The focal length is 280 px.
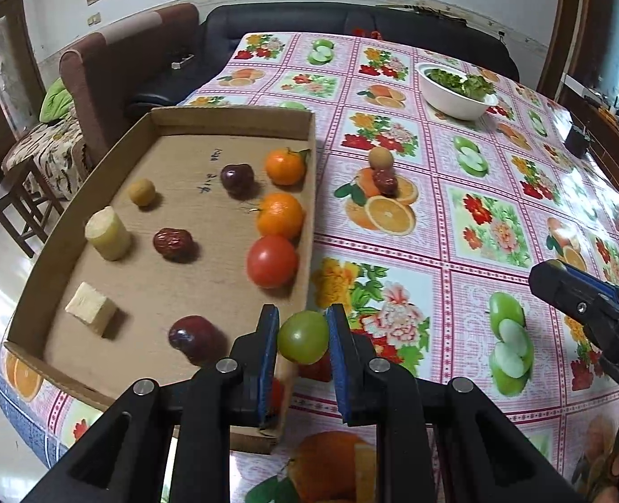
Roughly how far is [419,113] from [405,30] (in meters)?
1.20

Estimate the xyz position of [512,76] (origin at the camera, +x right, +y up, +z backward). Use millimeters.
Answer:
(1180, 984, -1019)

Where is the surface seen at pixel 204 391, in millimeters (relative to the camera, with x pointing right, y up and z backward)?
(-29, -40, -67)

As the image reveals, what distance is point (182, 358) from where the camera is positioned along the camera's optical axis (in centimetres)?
14.8

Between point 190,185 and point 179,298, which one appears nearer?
point 179,298

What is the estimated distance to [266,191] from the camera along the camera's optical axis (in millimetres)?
239

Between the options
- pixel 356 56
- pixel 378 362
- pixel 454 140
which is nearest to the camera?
pixel 378 362

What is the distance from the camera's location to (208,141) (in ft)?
0.94

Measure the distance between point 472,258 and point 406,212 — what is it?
74mm

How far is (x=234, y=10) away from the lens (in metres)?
1.09

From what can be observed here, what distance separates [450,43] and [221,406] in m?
1.68

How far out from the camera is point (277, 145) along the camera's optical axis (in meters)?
0.29

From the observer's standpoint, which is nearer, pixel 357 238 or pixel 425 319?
pixel 425 319

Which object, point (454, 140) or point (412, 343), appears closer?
point (412, 343)

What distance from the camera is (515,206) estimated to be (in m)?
0.26

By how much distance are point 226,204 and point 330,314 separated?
0.493 ft

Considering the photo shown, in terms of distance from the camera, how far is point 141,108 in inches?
39.89

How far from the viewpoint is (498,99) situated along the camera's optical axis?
0.42 metres

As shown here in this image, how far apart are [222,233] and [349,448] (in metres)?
0.17

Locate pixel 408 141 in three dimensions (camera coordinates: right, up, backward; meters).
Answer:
(0.124, 0.135, -0.310)

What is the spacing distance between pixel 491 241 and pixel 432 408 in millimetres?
216

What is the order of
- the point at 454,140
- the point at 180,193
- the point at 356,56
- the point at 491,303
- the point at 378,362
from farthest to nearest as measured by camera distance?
the point at 356,56
the point at 454,140
the point at 180,193
the point at 491,303
the point at 378,362

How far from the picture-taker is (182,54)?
1182mm
